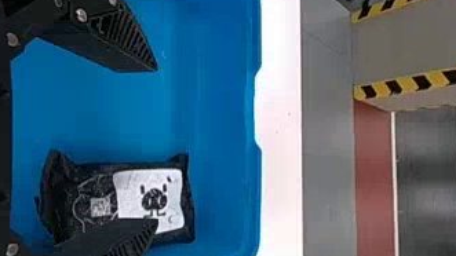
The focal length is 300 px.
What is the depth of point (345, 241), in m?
2.11
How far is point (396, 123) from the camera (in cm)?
307.9
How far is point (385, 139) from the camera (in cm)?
282.2
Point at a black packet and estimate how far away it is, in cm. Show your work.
Location: (94, 193)
Opposite edges: (40, 196), (192, 198)
Apparent size = √((192 - 40)² + (198 - 196)²) = 152 px
True size ≈ 12.3 cm
Distance = focal length · true size / apparent size = 300 · 12.3 / 152 = 24.3 cm
